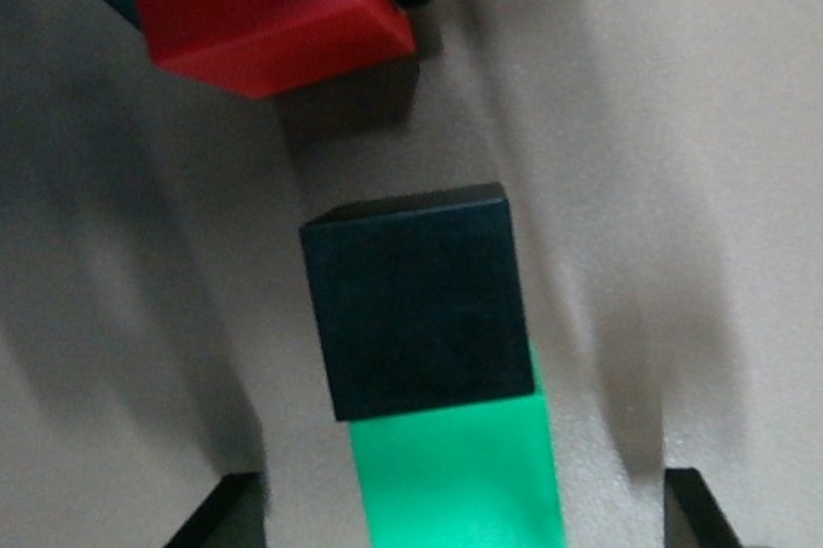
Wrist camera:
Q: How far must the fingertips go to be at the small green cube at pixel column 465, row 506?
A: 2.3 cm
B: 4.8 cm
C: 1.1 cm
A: B
